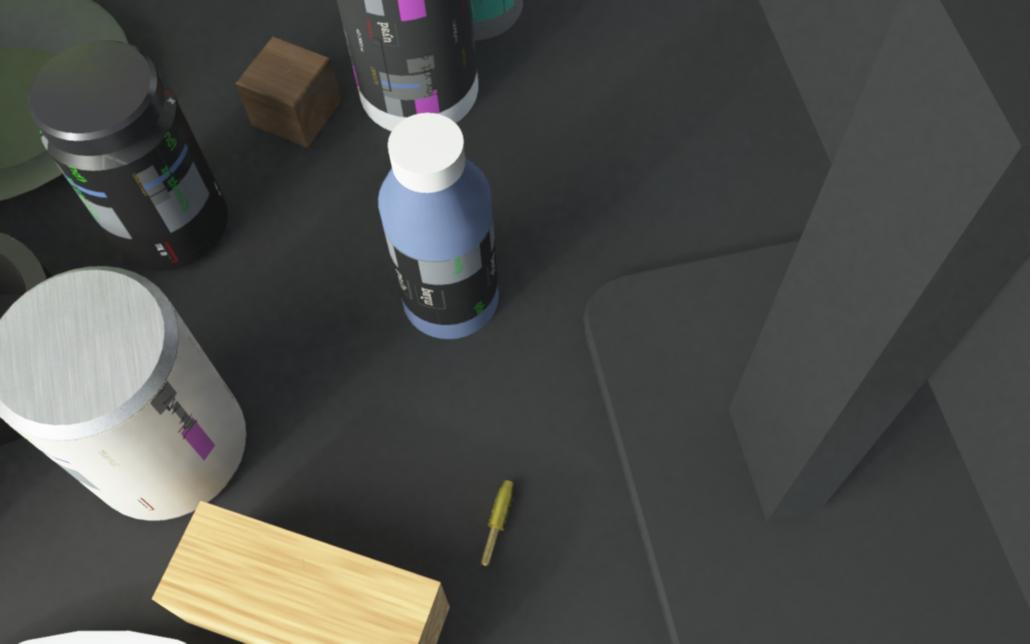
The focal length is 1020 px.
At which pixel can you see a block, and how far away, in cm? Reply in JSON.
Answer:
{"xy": [293, 588], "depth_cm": 40.6}

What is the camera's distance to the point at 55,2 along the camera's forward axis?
597 mm

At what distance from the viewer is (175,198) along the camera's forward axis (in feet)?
1.582

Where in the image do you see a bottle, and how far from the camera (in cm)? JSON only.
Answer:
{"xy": [439, 229], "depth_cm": 42.5}

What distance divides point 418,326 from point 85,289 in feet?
0.534

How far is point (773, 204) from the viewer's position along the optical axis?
0.540 metres

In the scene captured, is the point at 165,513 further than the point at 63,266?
No

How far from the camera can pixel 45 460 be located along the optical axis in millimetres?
483

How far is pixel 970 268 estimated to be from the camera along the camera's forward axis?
0.852 ft

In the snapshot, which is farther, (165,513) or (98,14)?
(98,14)

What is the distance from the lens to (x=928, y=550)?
1.454 feet

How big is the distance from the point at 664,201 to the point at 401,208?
0.573 feet

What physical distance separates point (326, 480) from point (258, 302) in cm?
10.4

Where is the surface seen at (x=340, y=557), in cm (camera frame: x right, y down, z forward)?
(-7.0, 9.5, 41.2)

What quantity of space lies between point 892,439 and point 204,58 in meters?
0.432

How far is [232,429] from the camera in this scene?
459mm

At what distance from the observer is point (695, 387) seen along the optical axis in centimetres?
48.1

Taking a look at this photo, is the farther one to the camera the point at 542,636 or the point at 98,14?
the point at 98,14

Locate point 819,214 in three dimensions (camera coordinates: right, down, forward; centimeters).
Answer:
(9.7, -3.4, 32.4)
